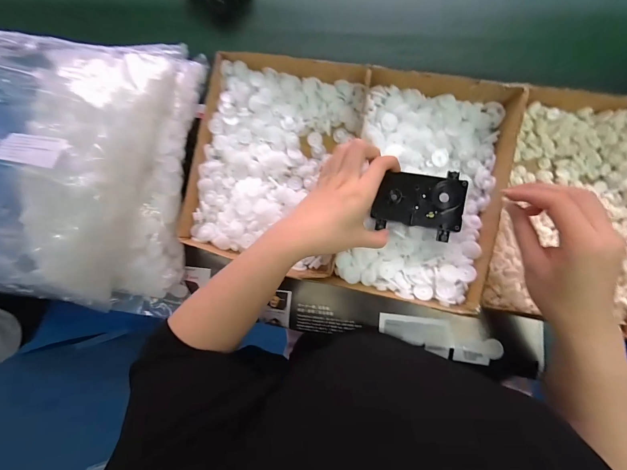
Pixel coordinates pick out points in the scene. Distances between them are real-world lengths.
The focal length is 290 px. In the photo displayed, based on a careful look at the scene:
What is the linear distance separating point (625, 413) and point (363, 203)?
296 mm

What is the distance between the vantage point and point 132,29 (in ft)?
1.802

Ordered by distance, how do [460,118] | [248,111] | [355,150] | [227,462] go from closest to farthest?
[227,462] < [355,150] < [460,118] < [248,111]

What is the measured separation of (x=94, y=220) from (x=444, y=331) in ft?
1.465

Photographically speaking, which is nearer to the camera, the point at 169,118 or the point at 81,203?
the point at 81,203

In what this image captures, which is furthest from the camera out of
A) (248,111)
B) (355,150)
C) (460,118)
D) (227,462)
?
(248,111)

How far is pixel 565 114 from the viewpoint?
0.340 meters

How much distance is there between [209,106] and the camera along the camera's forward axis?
390mm

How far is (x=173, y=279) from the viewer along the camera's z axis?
0.403 metres

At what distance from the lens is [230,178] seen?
40.2 cm

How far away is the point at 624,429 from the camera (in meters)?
0.256

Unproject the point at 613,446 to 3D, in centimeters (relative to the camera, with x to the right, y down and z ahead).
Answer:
(26.2, 18.4, 25.5)

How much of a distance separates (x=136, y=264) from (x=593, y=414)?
1.657 feet

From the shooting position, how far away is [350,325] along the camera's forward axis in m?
0.392

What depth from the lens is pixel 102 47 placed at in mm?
349

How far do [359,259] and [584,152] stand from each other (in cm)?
29.4

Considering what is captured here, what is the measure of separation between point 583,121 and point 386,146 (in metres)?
0.226

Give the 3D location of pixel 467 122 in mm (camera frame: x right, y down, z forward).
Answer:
(189, -139, 361)

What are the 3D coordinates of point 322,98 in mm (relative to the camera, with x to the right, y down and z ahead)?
(12, -183, 393)

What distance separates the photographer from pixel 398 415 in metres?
0.333

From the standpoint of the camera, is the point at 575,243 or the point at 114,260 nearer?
the point at 575,243

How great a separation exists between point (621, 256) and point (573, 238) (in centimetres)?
3.3
